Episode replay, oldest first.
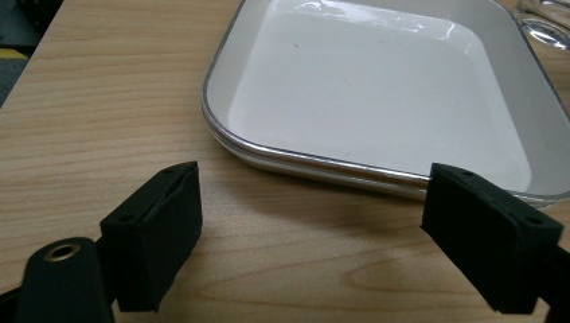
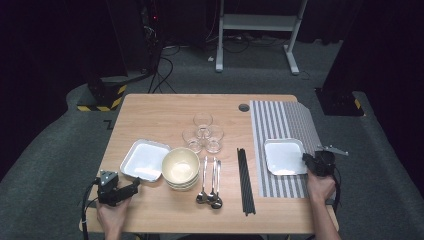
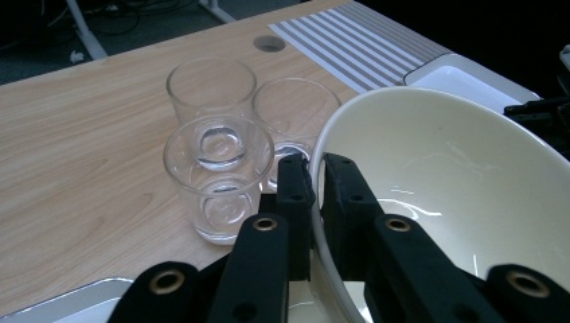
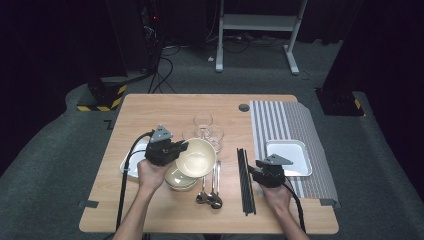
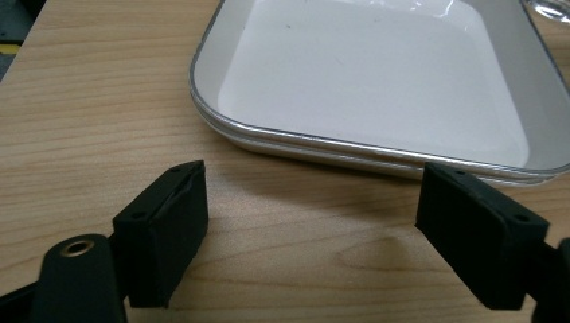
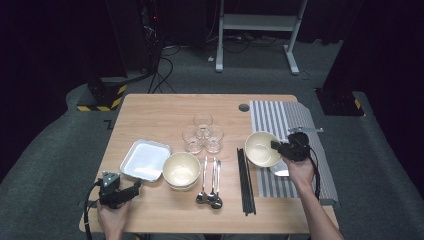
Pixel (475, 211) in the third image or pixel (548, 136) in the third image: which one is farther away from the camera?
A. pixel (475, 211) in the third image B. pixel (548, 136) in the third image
B
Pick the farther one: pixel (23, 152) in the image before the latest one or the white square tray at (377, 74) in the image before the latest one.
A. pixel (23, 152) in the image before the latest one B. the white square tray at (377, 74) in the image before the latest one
B
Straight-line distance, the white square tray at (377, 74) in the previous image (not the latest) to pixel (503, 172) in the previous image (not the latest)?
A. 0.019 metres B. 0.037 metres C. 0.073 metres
C
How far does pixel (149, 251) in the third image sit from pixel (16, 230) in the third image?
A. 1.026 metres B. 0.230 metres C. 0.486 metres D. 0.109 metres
D
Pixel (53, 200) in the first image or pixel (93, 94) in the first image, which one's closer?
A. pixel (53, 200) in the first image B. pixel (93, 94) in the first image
A
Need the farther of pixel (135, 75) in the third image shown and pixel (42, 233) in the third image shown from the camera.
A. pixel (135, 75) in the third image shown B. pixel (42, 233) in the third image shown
A
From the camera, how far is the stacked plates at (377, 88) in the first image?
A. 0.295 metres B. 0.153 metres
B
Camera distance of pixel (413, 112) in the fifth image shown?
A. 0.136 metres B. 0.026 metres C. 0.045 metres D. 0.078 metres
A
